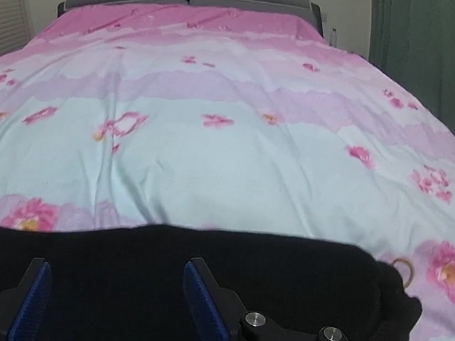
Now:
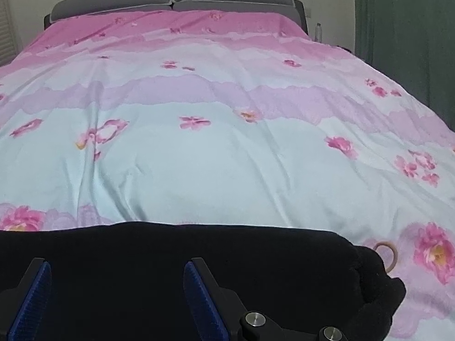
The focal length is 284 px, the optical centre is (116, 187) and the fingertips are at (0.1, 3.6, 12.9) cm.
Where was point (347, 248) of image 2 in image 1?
[368, 263]
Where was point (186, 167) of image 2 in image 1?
[209, 167]
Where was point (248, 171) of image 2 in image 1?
[272, 176]
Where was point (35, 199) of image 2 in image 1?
[49, 192]
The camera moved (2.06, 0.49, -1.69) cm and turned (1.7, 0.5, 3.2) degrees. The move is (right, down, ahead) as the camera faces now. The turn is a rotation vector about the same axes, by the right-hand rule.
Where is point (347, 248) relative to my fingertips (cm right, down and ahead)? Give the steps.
Same point in image 1: (368, 263)
Lens distortion: too large to triangulate
Depth by eye: about 19.0 cm
Right of the camera: about 21.1 cm
Down from the camera: about 5.6 cm
From the fingertips = (right, down, depth) - fingertips = (21.1, 5.6, 19.0) - (0.1, 3.6, 12.9) = (21.0, 2.0, 6.1) cm
Is that point where the fingertips would close? no
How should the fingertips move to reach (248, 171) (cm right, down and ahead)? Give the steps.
Same point in image 1: (272, 176)
Lens distortion: too large to triangulate
Depth by eye: about 33.0 cm
Right of the camera: about 16.7 cm
Down from the camera: about -2.0 cm
From the fingertips = (right, down, depth) - fingertips = (16.7, -2.0, 33.0) - (0.1, 3.6, 12.9) = (16.6, -5.6, 20.1) cm
Is that point where the fingertips would close? no
